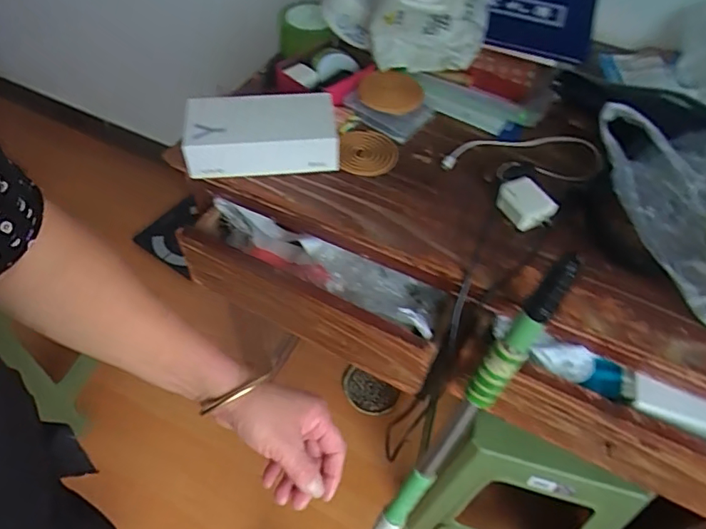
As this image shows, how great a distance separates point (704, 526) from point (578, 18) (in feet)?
2.535

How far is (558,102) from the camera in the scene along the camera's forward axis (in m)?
0.723

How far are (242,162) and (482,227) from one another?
0.997 feet

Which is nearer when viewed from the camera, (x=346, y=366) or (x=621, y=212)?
(x=621, y=212)

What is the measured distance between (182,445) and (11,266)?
3.321ft

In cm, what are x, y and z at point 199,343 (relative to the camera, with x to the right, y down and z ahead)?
(-12.1, 6.2, 41.3)

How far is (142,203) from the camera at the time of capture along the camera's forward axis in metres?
1.836

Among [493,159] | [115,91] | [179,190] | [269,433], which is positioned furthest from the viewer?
[179,190]

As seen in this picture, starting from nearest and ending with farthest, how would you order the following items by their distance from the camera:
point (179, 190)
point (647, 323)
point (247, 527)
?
point (647, 323) < point (247, 527) < point (179, 190)

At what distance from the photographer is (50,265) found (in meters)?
0.379

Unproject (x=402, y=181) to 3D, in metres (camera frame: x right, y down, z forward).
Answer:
(0.064, -0.108, 0.683)

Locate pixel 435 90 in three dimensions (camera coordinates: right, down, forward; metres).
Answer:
(0.121, -0.254, 0.769)

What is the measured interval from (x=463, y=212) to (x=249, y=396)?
35.0 centimetres

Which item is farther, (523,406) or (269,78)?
(269,78)

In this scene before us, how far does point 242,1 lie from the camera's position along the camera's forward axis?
89.6cm

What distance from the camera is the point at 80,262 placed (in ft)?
1.272

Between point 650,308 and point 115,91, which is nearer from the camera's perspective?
point 650,308

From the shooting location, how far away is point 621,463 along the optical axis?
0.620 meters

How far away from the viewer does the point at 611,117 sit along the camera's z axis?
2.122 feet

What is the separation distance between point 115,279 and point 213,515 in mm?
988

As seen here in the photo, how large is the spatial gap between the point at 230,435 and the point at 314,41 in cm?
90.6

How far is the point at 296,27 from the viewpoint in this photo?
0.854 metres

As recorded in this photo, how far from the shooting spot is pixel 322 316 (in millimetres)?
669
